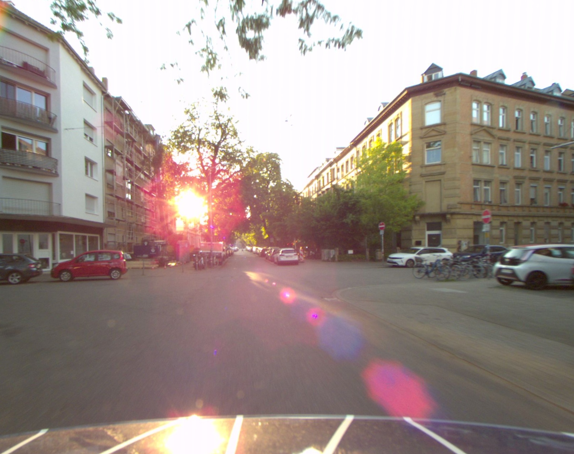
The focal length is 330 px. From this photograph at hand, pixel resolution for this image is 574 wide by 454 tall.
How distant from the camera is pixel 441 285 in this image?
47.5 ft

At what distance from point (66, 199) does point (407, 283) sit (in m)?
20.3

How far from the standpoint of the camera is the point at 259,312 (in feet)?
27.0

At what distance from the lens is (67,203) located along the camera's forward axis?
764 inches

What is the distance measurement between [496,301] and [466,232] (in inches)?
856

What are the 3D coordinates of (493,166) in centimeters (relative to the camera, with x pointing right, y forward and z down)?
(1746, 3190, -508)

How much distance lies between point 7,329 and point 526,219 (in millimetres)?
39303

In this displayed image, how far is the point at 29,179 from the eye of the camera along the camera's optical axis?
56.5ft

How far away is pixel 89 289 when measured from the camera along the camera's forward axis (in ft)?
40.3

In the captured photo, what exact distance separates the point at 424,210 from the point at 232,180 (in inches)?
750

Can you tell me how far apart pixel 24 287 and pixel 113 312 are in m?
8.78

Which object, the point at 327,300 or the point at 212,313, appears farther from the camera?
the point at 327,300

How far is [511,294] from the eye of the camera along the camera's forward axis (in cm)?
1123

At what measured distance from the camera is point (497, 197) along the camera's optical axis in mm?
31992

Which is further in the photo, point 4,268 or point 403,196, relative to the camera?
point 403,196

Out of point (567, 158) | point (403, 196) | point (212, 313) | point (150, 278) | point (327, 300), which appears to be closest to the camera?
point (212, 313)

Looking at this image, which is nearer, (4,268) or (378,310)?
(378,310)

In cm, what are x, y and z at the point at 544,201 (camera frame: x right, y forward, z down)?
(2391, 3529, -216)

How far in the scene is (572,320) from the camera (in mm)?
7788

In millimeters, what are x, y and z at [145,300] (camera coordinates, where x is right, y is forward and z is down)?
(-4581, 9770, 2335)

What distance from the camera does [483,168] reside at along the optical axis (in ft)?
103

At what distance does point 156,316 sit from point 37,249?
15780 millimetres

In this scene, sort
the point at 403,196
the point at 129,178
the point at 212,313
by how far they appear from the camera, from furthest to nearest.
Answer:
the point at 403,196
the point at 129,178
the point at 212,313
